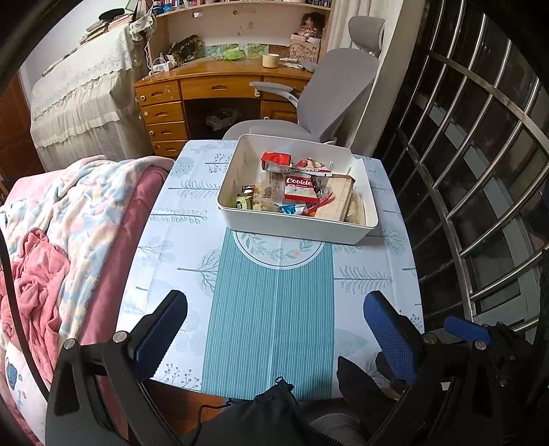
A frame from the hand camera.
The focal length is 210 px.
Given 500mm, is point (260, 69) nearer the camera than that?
no
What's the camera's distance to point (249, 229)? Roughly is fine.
439mm
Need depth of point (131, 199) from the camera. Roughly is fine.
633mm
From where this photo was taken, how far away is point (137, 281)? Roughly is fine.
373mm
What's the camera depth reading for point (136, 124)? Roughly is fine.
1144mm
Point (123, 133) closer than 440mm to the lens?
no
